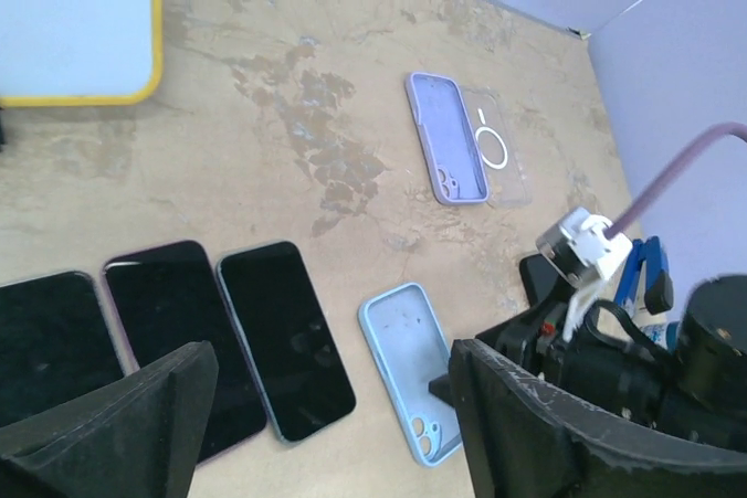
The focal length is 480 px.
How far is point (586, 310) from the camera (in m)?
0.315
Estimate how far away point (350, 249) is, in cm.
41.9
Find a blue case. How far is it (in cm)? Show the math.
Pixel: (414, 370)
Endpoints: (386, 291), (452, 454)
Apparent span = sqrt((452 - 386)^2 + (454 - 291)^2) = 176 px
True span: about 15.5 cm
Depth = focal length * true span / apparent span = 480 * 15.5 / 176 = 42.3 cm
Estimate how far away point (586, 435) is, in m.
0.074
